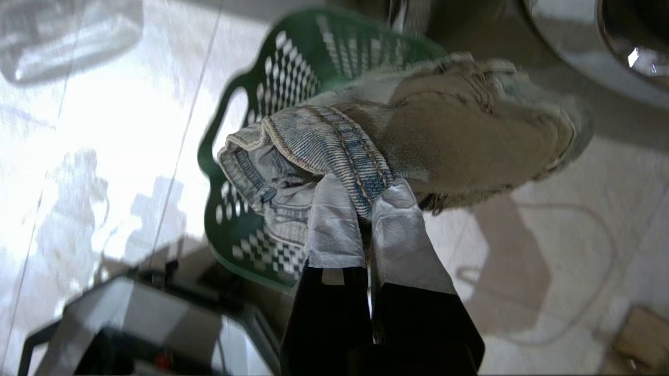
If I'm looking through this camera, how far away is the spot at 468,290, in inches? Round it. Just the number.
31
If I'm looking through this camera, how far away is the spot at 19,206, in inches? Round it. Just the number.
36
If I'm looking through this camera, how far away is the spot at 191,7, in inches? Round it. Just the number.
32
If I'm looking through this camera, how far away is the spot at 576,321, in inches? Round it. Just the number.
30
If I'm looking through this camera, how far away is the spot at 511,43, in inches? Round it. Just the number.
28
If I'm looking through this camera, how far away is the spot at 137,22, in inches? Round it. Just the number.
33
